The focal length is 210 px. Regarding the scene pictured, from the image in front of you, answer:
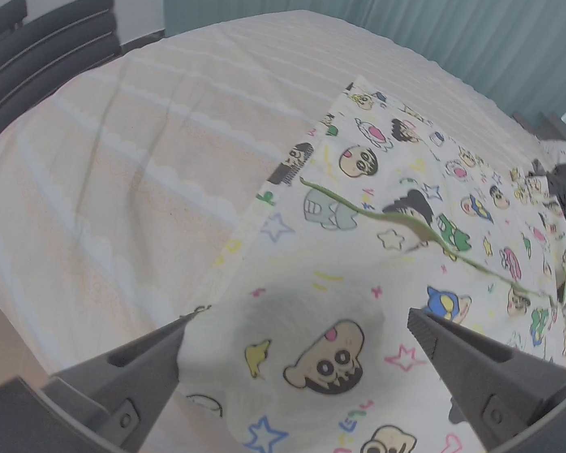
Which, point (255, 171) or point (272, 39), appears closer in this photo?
point (255, 171)

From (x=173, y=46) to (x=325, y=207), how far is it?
17.46 inches

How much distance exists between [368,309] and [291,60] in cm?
40.9

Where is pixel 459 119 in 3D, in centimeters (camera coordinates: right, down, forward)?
(41.7, -25.2, 35.5)

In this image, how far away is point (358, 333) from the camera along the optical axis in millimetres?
116

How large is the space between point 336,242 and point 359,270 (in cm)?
2.6

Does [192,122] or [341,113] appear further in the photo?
[341,113]

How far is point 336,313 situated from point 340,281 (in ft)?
0.073

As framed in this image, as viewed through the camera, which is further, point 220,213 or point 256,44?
point 256,44

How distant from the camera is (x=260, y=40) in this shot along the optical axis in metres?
0.365

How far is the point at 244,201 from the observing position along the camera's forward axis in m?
0.156

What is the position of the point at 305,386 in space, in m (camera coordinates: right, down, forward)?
(0.010, 0.088, 0.100)

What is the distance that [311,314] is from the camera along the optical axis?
12.1 centimetres

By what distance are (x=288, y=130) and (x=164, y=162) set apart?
0.411 ft

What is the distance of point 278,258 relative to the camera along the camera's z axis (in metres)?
0.137

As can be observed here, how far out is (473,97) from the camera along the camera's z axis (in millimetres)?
553

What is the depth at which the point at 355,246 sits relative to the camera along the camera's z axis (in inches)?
5.95

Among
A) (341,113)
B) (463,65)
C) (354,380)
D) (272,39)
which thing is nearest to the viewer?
(354,380)

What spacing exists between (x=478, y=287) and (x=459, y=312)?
39 mm

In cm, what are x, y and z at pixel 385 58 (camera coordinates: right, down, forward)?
(30.3, -51.4, 47.7)

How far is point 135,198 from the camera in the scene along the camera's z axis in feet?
0.465

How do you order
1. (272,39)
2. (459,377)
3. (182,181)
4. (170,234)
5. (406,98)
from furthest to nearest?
1. (272,39)
2. (406,98)
3. (182,181)
4. (170,234)
5. (459,377)

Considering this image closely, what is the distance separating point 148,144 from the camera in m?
0.170
